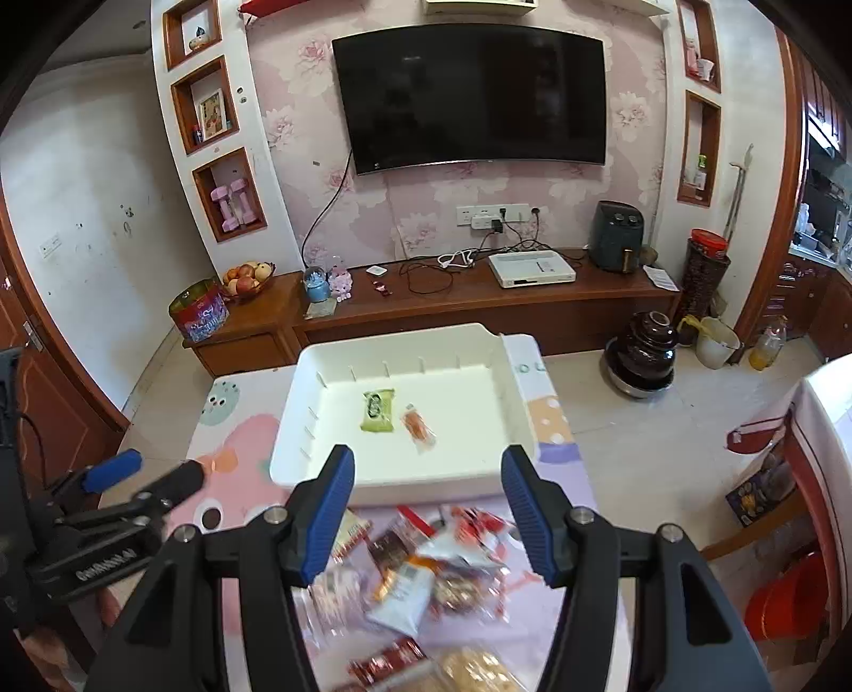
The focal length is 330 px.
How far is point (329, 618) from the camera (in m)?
0.254
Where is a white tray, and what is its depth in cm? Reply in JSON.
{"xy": [298, 453], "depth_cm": 40.9}
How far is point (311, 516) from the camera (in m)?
0.076
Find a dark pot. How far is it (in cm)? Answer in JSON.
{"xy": [645, 354], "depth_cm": 107.1}
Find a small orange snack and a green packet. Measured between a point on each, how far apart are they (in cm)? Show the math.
Small orange snack: at (418, 427), depth ≈ 44.6 cm
Green packet: at (378, 411), depth ≈ 46.5 cm
Difference in the image plane ≈ 6.1 cm
Depth difference = 46.5 − 44.6 = 1.9 cm
Distance = √(difference in the image plane² + depth difference²) = √(6.1² + 1.9²) = 6.4 cm
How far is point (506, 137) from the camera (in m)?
1.006
